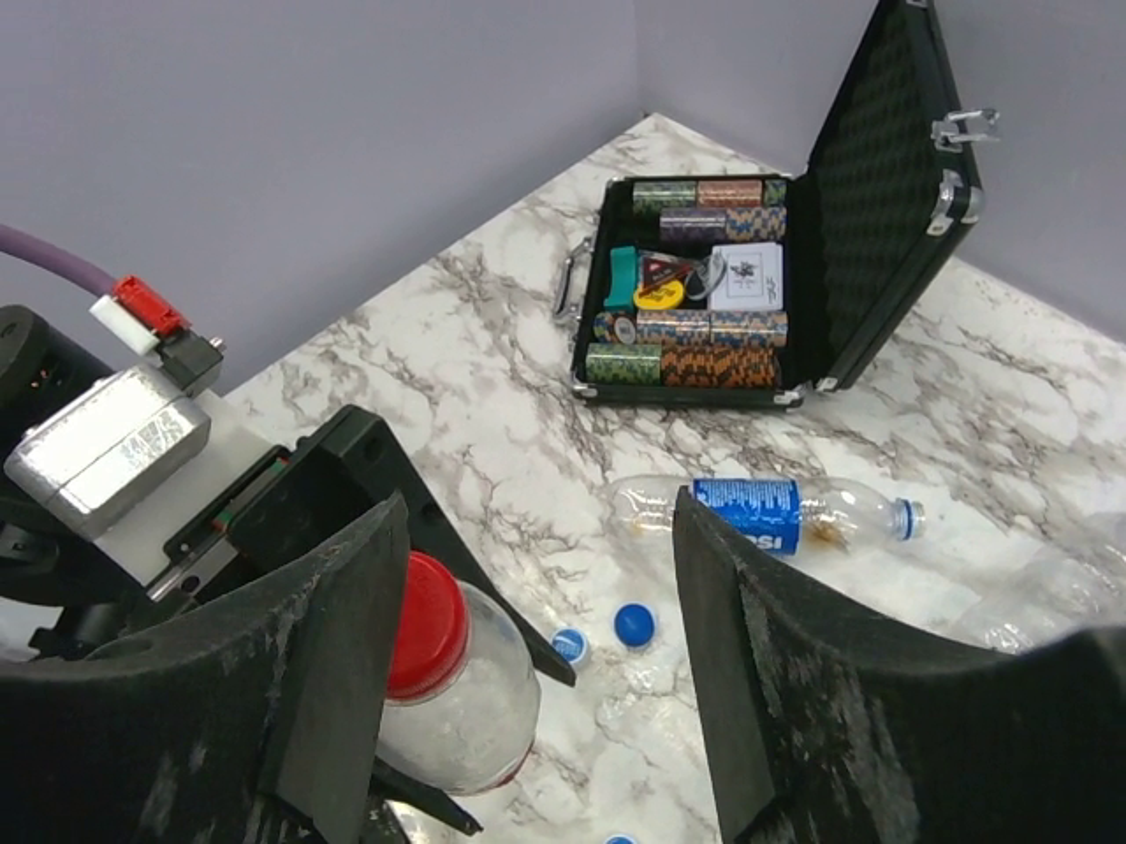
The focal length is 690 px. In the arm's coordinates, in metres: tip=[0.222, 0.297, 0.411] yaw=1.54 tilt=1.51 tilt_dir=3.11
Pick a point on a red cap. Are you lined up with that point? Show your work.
Red cap: pixel (431, 640)
Spot straight below the gripper: (638, 802)
Error right in the picture ≈ -0.027 m
Error up in the picture ≈ -0.020 m (as if seen from straight overhead; perspective puts the point's pixel above the landing spot)
Picture right, in the arm's axes = (cos(yaw), sin(yaw)) = (cos(1.54), sin(1.54)) = (0.031, 1.000)
Picture up, in the arm's axes = (-sin(yaw), cos(yaw)) = (-1.000, 0.031)
Move = error right × picture right + error up × picture up = -0.027 × (0.031, 1.000) + (-0.020) × (-1.000, 0.031) = (0.019, -0.028) m
New position = tip + move = (0.222, 0.297) + (0.019, -0.028) = (0.241, 0.269) m
Length of the move = √(0.019² + (-0.028)²) = 0.034 m
Lined up (within 0.02 m)? 0.034 ≥ 0.02, so no
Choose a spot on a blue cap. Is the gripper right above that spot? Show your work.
Blue cap: pixel (636, 623)
Spot straight below the gripper: (638, 802)
Error right in the picture ≈ 0.007 m
Error up in the picture ≈ 0.117 m
Picture right, in the arm's axes = (cos(yaw), sin(yaw)) = (cos(1.54), sin(1.54)) = (0.031, 1.000)
Picture up, in the arm's axes = (-sin(yaw), cos(yaw)) = (-1.000, 0.031)
Move = error right × picture right + error up × picture up = 0.007 × (0.031, 1.000) + 0.117 × (-1.000, 0.031) = (-0.117, 0.011) m
New position = tip + move = (0.222, 0.297) + (-0.117, 0.011) = (0.105, 0.308) m
Length of the move = √((-0.117)² + 0.011²) = 0.118 m
Lined up (within 0.02 m)? 0.118 ≥ 0.02, so no
